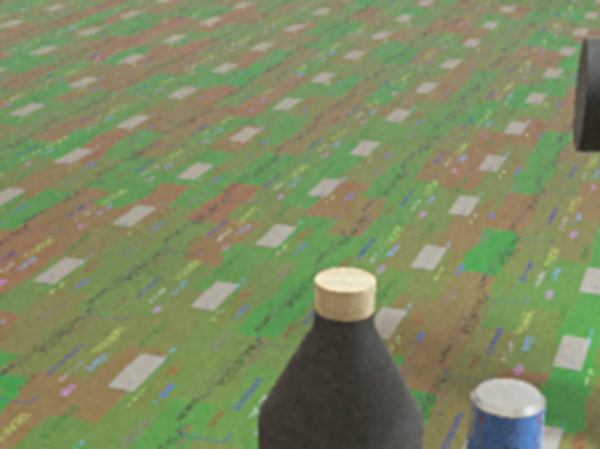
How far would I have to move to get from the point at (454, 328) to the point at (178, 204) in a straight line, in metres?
about 0.49 m
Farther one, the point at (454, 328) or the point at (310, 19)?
the point at (310, 19)
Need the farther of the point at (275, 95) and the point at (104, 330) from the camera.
the point at (275, 95)
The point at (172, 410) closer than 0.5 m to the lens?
no
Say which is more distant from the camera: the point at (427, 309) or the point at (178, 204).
the point at (178, 204)
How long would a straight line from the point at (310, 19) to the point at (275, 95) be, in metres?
about 0.66 m
